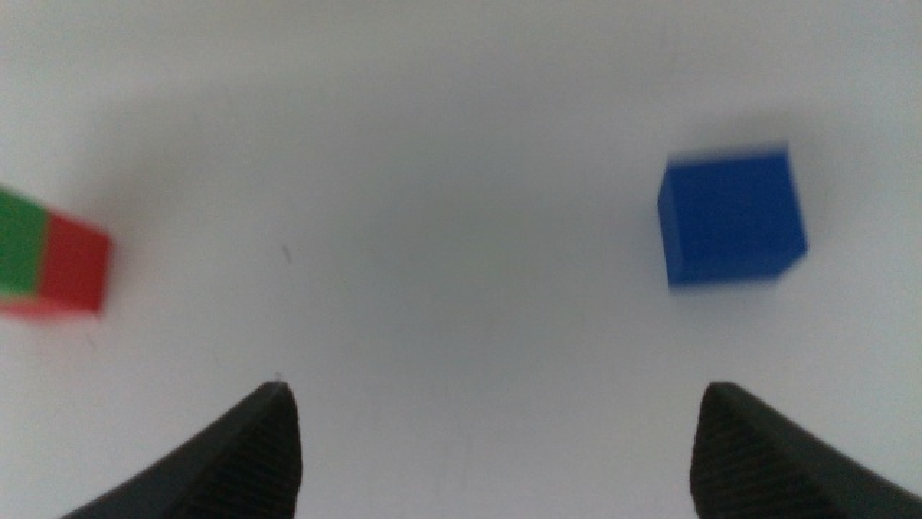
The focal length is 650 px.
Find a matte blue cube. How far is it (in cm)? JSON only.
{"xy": [731, 218], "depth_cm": 28.2}
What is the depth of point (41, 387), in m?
0.371
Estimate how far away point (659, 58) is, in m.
0.361
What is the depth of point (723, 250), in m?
0.280
